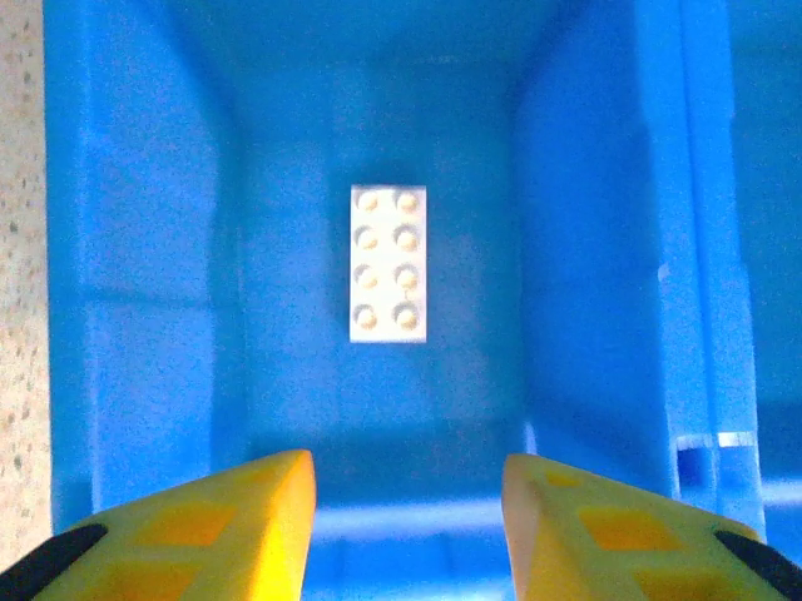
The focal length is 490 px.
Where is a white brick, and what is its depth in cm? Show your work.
Pixel: (387, 263)
Endpoints: (388, 185), (388, 342)
Span in pixels = 342 - 185 = 157 px
Actual span ≈ 6.4 cm
Depth = focal length × actual span / span in pixels = 490 × 6.4 / 157 = 20.0 cm
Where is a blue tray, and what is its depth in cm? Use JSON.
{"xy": [589, 251], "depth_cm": 15.4}
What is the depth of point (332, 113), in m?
0.220
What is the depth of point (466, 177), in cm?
22.4
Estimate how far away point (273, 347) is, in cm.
21.8
